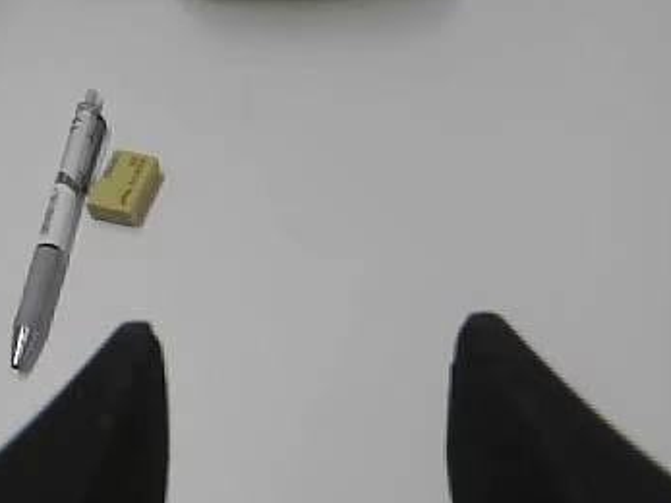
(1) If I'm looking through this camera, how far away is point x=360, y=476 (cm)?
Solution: 34.4cm
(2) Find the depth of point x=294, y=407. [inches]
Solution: 14.1in
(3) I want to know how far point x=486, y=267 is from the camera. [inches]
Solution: 15.5in
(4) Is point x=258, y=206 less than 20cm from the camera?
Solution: Nope
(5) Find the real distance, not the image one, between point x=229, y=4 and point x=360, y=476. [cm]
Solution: 26.0cm
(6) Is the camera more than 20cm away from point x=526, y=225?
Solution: Yep
